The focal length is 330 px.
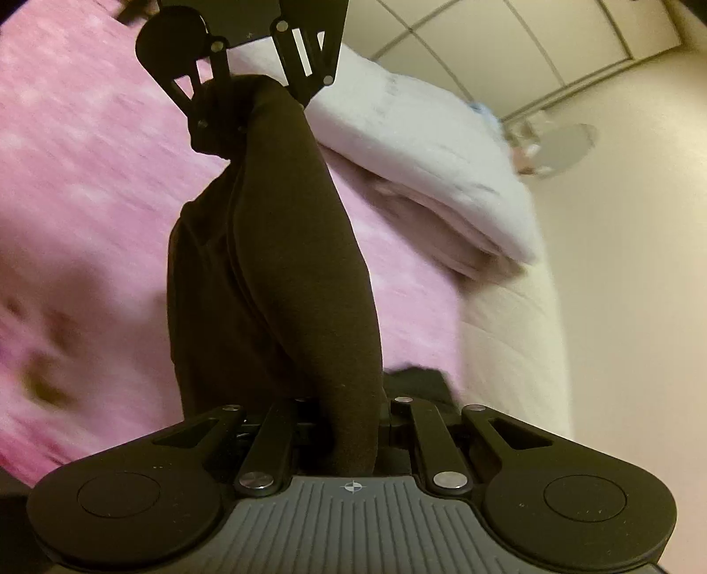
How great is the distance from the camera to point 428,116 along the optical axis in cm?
76.3

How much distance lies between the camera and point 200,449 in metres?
0.065

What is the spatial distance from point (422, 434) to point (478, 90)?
6.759 ft

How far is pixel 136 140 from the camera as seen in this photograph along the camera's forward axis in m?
0.420

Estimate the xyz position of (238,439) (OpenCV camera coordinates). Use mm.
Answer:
(-27, 36, 79)

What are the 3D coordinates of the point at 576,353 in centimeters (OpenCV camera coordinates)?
(62.8, 13.0, 72.6)

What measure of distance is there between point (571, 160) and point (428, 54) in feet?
3.316

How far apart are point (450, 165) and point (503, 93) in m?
1.360

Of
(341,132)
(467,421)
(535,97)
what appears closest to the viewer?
(467,421)

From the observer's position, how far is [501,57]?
51.39 inches

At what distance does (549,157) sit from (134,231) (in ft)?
5.094

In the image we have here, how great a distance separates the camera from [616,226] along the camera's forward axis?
0.784 meters

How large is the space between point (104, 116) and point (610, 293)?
124.8 centimetres

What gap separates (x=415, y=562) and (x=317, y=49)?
0.243 meters

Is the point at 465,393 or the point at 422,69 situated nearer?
the point at 465,393

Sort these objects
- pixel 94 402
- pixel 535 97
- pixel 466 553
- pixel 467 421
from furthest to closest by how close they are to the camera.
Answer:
pixel 535 97
pixel 94 402
pixel 467 421
pixel 466 553

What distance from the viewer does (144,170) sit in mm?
422

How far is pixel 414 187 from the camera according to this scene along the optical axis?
723 mm

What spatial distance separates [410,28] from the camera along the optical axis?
132.5cm

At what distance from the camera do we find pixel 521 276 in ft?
2.702

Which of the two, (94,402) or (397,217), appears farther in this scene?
(397,217)

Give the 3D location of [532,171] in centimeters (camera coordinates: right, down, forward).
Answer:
(83.2, -58.8, 120.4)

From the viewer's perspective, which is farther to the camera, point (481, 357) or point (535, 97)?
point (535, 97)
